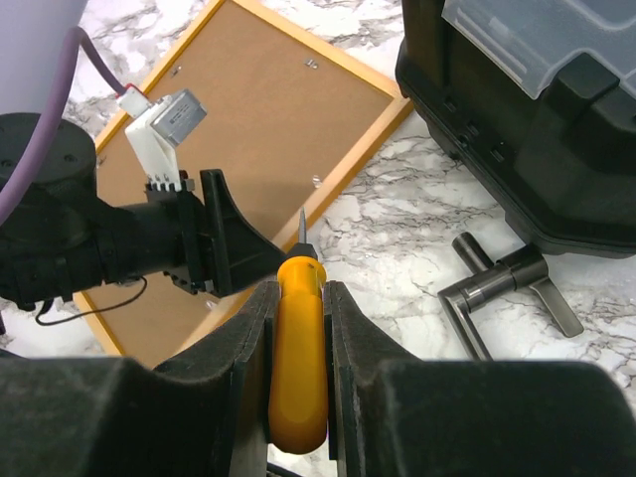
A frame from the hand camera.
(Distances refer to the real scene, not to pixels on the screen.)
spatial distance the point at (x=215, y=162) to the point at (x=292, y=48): 6.6 in
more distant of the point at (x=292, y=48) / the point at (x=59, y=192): the point at (x=292, y=48)
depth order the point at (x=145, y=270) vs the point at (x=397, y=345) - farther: the point at (x=145, y=270)
